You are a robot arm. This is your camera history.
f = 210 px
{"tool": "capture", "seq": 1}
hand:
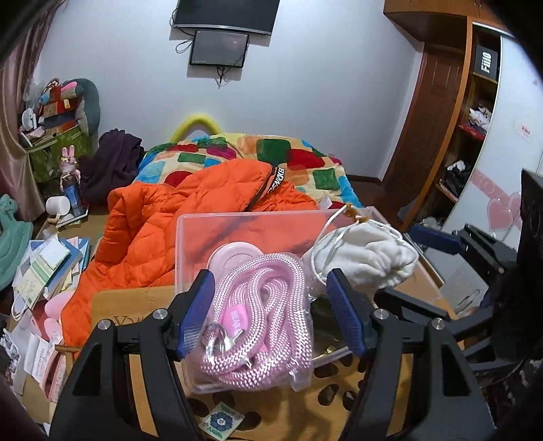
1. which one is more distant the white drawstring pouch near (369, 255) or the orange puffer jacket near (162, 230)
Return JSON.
{"answer": "orange puffer jacket"}
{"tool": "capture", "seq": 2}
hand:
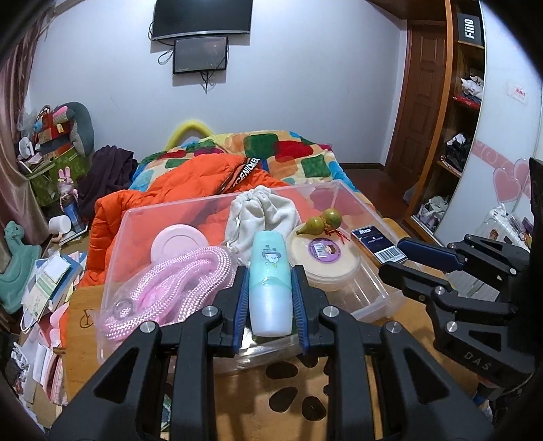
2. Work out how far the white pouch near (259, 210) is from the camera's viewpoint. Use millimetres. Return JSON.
{"answer_mm": 186}
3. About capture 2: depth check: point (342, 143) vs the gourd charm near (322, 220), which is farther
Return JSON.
{"answer": "point (342, 143)"}
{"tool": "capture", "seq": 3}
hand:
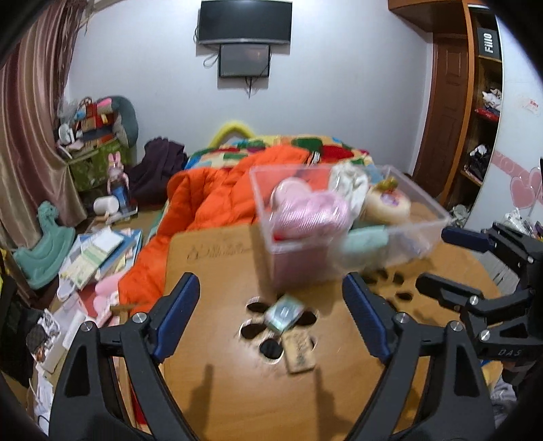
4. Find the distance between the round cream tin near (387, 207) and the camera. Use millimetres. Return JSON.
{"answer_mm": 241}
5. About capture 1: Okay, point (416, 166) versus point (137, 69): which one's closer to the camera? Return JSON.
{"answer": "point (137, 69)"}
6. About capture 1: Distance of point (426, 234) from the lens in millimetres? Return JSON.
{"answer_mm": 154}
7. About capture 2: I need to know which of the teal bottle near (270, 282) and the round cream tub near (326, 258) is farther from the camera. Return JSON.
{"answer": "round cream tub"}
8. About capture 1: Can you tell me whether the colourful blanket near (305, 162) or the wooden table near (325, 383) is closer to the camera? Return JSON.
{"answer": "wooden table"}
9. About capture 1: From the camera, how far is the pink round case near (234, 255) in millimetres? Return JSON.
{"answer_mm": 192}
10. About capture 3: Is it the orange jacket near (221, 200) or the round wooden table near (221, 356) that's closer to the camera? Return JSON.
{"answer": "round wooden table"}
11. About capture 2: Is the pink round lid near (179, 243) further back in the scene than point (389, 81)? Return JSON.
{"answer": false}
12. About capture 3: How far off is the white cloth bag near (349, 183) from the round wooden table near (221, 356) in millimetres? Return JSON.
{"answer_mm": 260}
